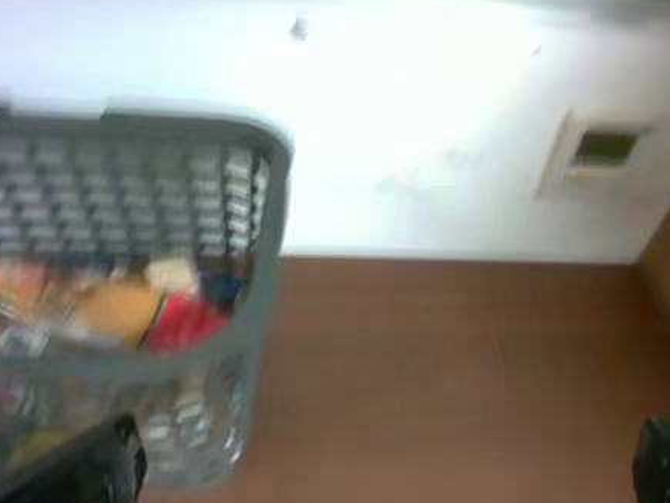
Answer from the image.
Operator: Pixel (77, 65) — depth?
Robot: The depth is 58.4 cm.
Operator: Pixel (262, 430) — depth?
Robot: The depth is 56.2 cm.
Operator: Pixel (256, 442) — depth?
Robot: The depth is 55.1 cm.
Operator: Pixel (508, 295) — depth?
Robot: The depth is 72.8 cm.
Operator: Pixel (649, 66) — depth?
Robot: The depth is 58.0 cm.
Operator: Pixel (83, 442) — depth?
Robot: The depth is 8.3 cm.
